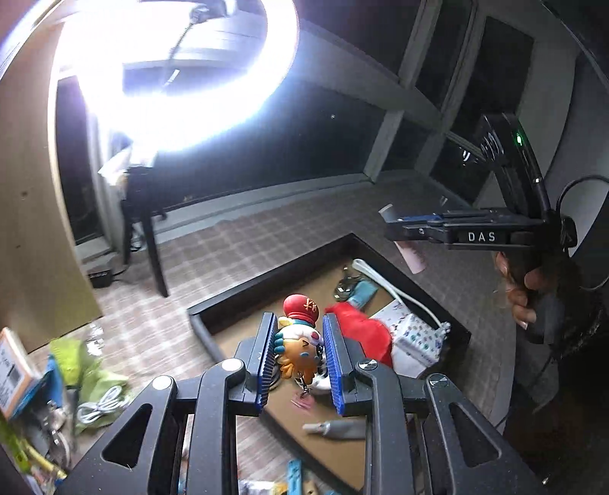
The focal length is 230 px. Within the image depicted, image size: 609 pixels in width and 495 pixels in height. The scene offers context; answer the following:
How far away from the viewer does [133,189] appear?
0.750 ft

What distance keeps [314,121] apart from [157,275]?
508 mm

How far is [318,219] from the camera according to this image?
22.23 inches

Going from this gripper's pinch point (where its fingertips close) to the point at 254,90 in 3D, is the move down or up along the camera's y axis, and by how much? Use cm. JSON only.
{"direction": "up", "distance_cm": 24.1}

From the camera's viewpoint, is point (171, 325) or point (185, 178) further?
point (185, 178)

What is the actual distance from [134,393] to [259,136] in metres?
0.51

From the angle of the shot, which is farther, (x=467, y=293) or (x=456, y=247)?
(x=467, y=293)

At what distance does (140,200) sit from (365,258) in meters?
0.40

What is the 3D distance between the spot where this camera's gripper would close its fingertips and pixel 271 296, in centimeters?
22.8

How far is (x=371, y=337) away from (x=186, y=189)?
42.4 cm

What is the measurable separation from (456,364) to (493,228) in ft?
0.99

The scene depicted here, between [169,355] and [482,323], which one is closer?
[169,355]

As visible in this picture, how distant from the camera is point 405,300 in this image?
1.326 ft

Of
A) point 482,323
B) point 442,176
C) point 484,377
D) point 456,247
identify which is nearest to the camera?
point 456,247

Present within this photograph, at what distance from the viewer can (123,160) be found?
20.0 centimetres

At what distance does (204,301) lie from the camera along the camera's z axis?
0.878ft

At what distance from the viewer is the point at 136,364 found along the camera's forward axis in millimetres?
212

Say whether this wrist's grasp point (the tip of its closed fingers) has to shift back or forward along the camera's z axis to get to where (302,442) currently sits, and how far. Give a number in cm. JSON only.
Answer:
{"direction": "forward", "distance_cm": 7.5}

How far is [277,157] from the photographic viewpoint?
0.54 meters

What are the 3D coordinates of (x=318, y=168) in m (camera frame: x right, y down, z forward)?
(0.048, -0.270, 0.670)

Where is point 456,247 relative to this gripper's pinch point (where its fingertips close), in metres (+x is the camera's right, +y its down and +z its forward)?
(0.130, -0.043, 0.035)

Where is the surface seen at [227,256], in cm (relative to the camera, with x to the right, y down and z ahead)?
(-13.2, -0.2, 39.7)

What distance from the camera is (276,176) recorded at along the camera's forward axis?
22.72 inches

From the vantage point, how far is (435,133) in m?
1.08

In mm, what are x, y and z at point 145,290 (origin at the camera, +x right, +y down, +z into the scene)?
(-238, 51, 295)

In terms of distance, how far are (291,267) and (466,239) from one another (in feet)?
0.82

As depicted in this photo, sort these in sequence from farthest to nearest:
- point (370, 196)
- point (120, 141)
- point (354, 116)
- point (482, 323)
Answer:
1. point (370, 196)
2. point (354, 116)
3. point (482, 323)
4. point (120, 141)
